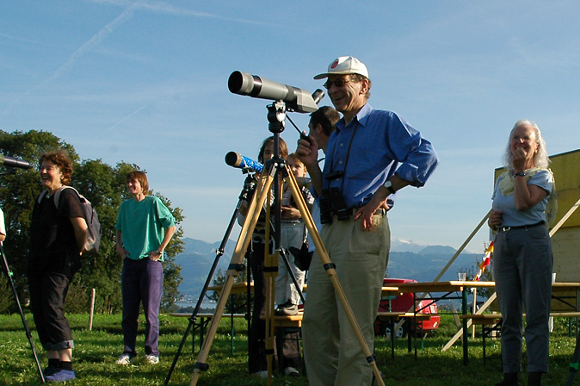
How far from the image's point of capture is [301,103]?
4186mm

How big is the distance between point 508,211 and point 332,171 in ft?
5.45

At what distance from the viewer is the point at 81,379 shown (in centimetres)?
583

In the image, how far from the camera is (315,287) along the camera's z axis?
4207mm

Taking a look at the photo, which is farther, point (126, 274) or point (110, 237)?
point (110, 237)

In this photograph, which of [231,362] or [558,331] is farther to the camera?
[558,331]

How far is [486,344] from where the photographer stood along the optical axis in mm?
8824

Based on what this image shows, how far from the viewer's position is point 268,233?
445 centimetres

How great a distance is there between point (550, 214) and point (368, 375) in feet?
8.37

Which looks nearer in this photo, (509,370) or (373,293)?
(373,293)

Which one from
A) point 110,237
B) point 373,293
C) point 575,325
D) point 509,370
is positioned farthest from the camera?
point 110,237

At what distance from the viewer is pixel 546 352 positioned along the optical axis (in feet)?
16.1

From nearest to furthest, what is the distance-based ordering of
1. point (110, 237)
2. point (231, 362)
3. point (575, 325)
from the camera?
point (231, 362)
point (575, 325)
point (110, 237)

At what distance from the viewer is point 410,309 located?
11985 mm

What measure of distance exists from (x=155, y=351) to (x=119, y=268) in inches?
1549

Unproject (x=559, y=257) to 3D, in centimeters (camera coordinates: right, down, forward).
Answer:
(444, 105, 1078)

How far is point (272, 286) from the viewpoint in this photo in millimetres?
4444

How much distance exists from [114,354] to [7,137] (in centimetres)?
4078

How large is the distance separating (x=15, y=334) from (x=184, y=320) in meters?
3.74

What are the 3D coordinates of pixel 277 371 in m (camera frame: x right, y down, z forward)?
(-0.11, 1.67, 6.26)

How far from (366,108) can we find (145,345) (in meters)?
4.10

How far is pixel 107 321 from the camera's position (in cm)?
1552

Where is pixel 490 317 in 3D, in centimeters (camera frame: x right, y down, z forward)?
(197, 122, 648)
